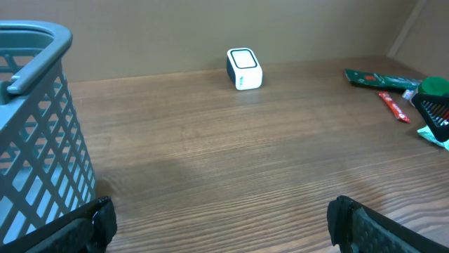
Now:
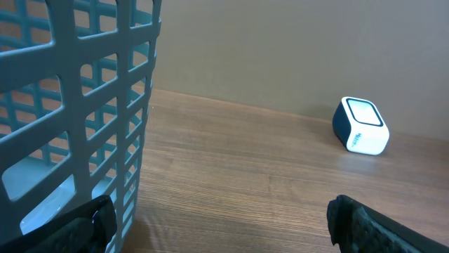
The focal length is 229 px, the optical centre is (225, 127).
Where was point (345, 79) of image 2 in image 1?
[228, 34]
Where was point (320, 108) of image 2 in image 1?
[218, 61]
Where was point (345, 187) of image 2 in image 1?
[233, 117]
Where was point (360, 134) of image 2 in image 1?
[242, 77]
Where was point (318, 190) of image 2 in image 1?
[215, 125]
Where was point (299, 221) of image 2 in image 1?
[201, 148]
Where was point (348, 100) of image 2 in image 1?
[232, 51]
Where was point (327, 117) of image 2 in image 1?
[223, 66]
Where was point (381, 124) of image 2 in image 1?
[256, 65]
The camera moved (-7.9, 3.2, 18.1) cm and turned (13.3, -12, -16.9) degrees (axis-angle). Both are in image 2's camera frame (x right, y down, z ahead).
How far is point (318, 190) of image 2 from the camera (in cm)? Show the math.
Same point in image 1: (215, 125)
Lens distortion: small
With the camera's turn undone = (215, 125) rotated by (-13.3, 12, 16.9) degrees = (256, 183)
Disparity in x = 256 - 318 = -62 px
Pixels from centre = 256 - 225 = 31 px
Depth = (focal length · move right - pixels from centre · move ahead) / disparity = (229 · (-7.9) - 31 · 18.1) / (-62) = (-1809.1 - 561.1) / (-62) = -2370.2 / (-62) = 38.2 cm
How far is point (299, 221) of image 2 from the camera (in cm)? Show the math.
Same point in image 1: (201, 148)
Lens distortion: small
With the camera's turn undone = (201, 148) rotated by (-13.3, 12, 16.9) degrees = (235, 202)
Disparity in x = 235 - 299 = -64 px
Pixels from centre = 235 - 225 = 10 px
Depth = (focal length · move right - pixels from centre · move ahead) / disparity = (229 · (-7.9) - 10 · 18.1) / (-64) = (-1809.1 - 181) / (-64) = -1990.1 / (-64) = 31.1 cm
